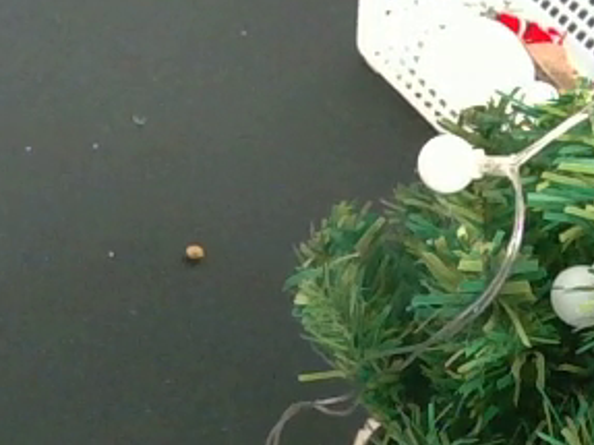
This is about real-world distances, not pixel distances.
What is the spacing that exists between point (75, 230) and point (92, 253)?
0.054ft

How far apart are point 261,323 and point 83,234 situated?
104 mm

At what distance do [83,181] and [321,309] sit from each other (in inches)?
10.26

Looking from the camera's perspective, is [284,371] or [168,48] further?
[168,48]

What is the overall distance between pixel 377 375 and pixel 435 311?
0.106 feet

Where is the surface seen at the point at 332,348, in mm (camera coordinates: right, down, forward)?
(10, 37, 237)

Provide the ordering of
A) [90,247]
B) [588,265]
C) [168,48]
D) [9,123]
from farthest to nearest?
[168,48] → [9,123] → [90,247] → [588,265]

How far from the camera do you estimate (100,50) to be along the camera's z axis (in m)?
0.523

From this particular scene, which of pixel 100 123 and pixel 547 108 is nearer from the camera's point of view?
pixel 547 108

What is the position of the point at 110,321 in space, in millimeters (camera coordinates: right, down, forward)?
(-92, 49, 410)

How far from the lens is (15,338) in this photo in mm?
391

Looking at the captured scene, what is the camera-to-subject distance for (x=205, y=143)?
0.500 meters

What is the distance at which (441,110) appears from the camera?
0.542 m

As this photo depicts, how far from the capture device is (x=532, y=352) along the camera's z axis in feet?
0.639

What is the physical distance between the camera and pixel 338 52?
0.590 m

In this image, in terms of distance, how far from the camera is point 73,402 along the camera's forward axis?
379 mm

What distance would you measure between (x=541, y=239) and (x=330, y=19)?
1.449 ft

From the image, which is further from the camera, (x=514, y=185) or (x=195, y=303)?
(x=195, y=303)

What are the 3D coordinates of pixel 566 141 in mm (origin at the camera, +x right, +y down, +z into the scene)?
(66, -20, 197)

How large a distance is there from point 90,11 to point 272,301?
9.36 inches

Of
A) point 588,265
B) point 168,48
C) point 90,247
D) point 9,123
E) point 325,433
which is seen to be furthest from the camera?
point 168,48

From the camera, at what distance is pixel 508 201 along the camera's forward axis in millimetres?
204

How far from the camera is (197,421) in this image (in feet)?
1.279
